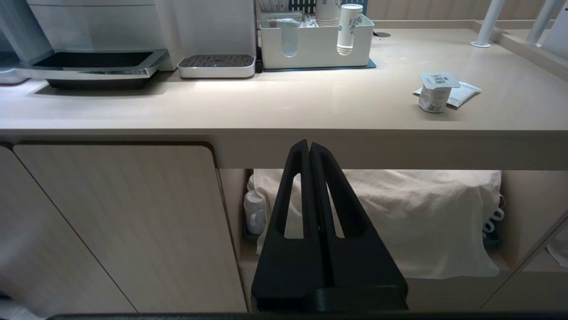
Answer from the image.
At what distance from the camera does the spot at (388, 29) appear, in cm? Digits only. 103.6
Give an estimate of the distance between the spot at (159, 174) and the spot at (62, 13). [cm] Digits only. 44.3
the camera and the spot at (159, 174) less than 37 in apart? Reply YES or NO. YES
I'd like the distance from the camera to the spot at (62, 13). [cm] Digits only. 65.8
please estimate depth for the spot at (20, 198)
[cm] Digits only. 67.4
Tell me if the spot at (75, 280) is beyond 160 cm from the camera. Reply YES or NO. NO
